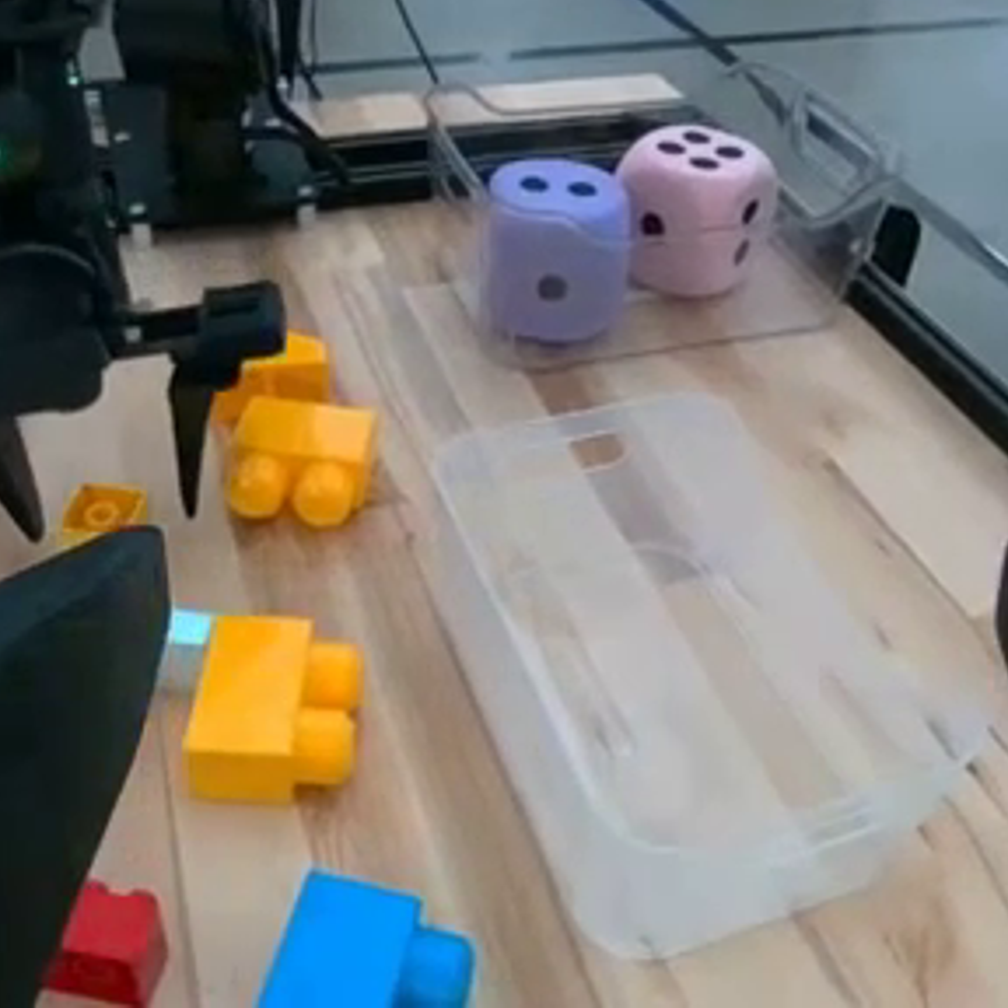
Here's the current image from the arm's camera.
| the purple die seen at (x=558, y=243) breadth (cm) | 7.9 |
